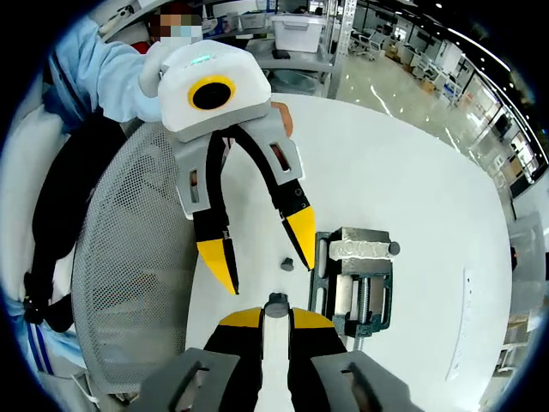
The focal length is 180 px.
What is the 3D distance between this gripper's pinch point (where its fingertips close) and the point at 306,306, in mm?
128

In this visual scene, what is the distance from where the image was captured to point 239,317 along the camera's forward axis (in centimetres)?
8.6

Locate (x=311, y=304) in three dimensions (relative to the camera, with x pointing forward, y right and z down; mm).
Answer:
(228, 48, 119)

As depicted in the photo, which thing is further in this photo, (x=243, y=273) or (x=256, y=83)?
(x=243, y=273)

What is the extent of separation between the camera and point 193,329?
21.4 centimetres

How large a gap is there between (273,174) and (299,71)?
1.49 m

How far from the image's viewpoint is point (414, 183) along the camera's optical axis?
0.32 meters

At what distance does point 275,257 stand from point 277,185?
151mm

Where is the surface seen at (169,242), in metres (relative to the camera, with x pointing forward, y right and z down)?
(0.257, -0.176, 0.039)

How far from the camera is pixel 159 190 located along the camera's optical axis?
0.24 meters

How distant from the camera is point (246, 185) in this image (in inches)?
11.86

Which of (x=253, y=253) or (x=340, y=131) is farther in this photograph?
(x=340, y=131)

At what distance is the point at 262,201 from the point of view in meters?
0.29

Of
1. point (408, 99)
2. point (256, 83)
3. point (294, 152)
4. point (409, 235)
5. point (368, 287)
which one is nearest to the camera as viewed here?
point (256, 83)

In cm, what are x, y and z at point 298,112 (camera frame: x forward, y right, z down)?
(38.4, 5.3, -25.9)

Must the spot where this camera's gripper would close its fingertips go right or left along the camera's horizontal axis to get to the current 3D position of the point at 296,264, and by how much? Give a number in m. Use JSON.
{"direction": "right", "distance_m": 0.024}

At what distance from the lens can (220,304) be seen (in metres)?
0.23

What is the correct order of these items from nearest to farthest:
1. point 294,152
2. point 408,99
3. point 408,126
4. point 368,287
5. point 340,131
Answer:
point 294,152 → point 368,287 → point 340,131 → point 408,126 → point 408,99

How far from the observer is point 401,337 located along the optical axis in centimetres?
20.4

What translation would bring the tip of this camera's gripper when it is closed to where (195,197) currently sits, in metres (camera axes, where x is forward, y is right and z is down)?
(0.004, -0.067, -0.078)

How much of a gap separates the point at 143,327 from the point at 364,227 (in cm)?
42.0

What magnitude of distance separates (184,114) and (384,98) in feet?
9.67

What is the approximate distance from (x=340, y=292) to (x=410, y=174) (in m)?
0.32

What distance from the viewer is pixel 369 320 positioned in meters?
0.19

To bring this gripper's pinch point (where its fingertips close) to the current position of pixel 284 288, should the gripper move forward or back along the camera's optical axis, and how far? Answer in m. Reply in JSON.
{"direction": "forward", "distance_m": 0.115}

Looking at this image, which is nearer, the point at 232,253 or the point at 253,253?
the point at 232,253

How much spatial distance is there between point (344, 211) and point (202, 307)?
10.65 inches
